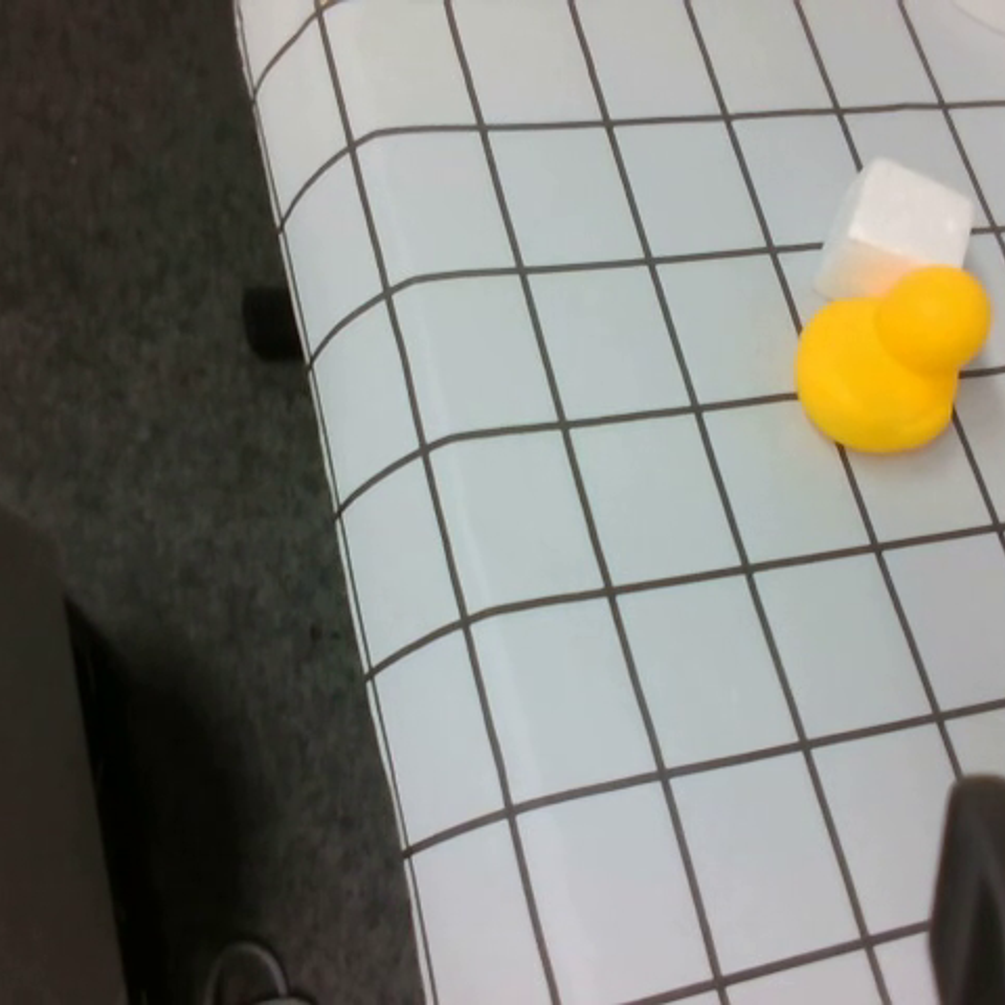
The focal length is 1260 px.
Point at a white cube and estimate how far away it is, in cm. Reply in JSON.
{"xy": [895, 220], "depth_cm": 37.0}
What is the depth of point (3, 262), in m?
1.049
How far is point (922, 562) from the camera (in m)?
0.375
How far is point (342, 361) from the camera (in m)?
0.378
